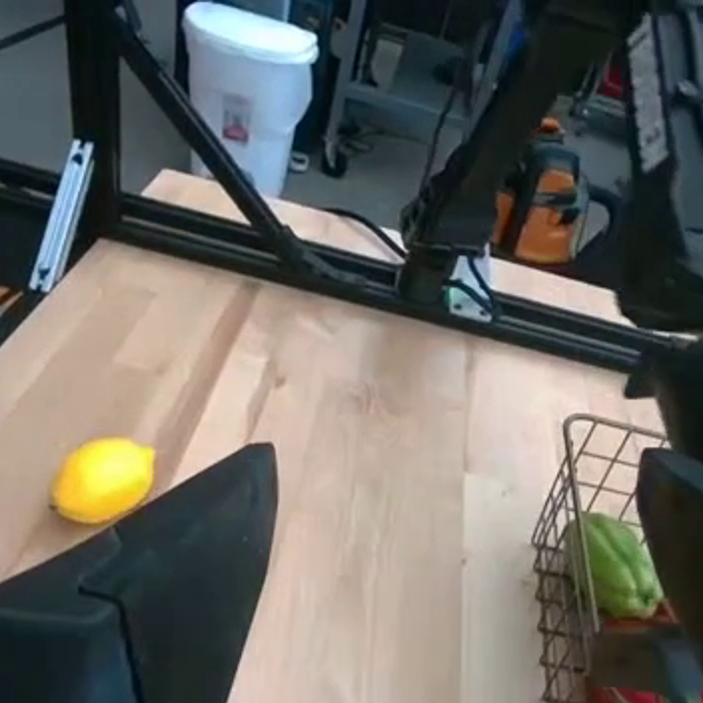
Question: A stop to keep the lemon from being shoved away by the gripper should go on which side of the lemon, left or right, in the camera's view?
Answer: left

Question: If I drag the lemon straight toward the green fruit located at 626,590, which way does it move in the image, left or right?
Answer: right

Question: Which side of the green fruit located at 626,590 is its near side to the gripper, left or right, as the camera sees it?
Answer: left

